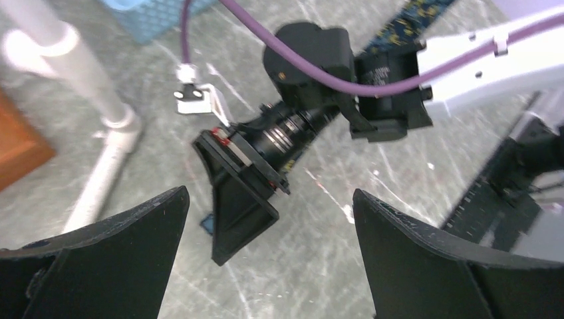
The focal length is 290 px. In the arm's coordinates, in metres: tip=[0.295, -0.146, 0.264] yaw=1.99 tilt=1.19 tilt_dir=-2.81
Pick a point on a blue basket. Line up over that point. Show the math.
Blue basket: pixel (145, 16)
Where the gripper would land: (244, 217)
Error right in the picture ≈ -0.133 m
Error up in the picture ≈ 0.256 m
Picture right, in the arm's axes = (cos(yaw), sin(yaw)) = (cos(1.99), sin(1.99)) = (-0.407, 0.913)
Picture up, in the arm's axes = (-sin(yaw), cos(yaw)) = (-0.913, -0.407)
Move = error right × picture right + error up × picture up = -0.133 × (-0.407, 0.913) + 0.256 × (-0.913, -0.407) = (-0.180, -0.226) m
Target = tip + move = (0.295, -0.146) + (-0.180, -0.226) = (0.115, -0.372) m
Length of the move = √((-0.180)² + (-0.226)²) = 0.289 m
Already lined up (within 0.02 m)? 0.289 ≥ 0.02, so no
